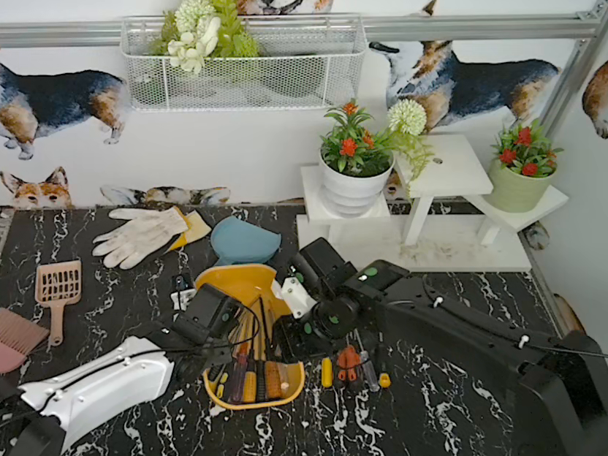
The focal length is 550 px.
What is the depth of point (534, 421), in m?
0.49
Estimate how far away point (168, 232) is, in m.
1.18
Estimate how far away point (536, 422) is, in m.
0.48
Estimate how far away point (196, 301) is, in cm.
71.1
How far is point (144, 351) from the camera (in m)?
0.61
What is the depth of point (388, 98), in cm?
107.7
